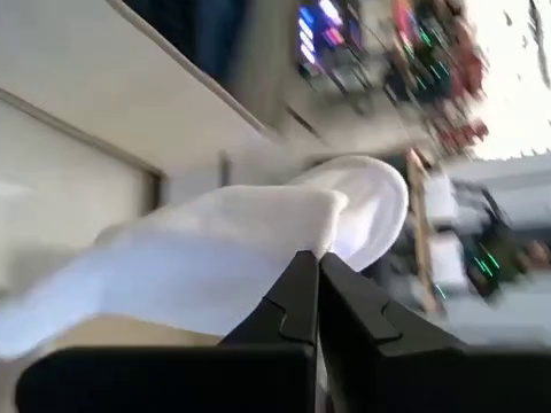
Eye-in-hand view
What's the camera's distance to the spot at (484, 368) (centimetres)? 3.4 centimetres
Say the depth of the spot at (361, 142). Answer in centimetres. 408.8 centimetres
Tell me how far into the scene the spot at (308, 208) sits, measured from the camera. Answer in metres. 0.128 metres
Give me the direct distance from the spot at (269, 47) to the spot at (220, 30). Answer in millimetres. 113 millimetres
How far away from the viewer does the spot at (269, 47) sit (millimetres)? 490 millimetres
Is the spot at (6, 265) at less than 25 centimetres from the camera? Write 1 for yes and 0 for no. 0
